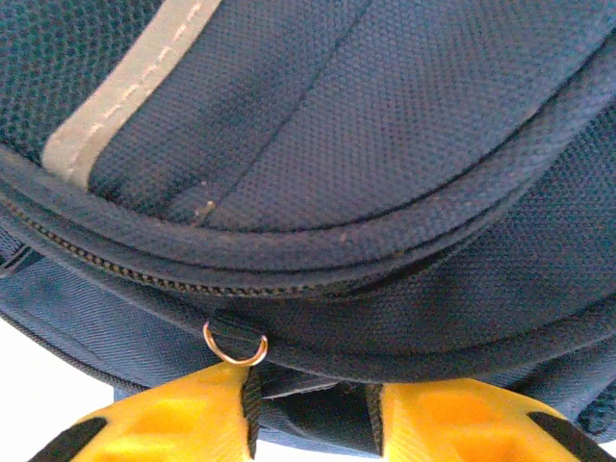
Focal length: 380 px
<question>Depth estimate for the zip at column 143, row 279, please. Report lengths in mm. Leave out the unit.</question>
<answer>75</answer>
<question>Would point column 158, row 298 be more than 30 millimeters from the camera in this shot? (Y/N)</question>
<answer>Y.</answer>
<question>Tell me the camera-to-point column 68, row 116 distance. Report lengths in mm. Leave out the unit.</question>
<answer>74</answer>
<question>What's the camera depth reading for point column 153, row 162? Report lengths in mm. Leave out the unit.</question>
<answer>73</answer>
